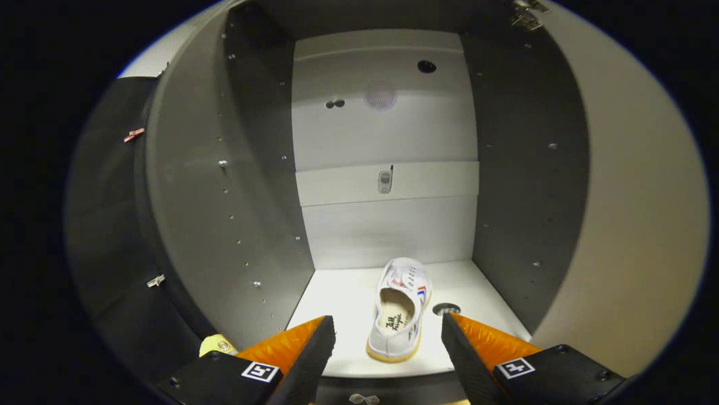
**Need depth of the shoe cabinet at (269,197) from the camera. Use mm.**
310 mm

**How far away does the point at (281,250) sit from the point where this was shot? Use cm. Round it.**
33 cm

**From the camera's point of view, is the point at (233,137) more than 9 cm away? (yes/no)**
yes

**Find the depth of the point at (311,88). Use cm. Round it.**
38 cm

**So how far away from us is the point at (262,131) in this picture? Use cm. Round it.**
29 cm

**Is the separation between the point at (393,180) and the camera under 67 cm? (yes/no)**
yes

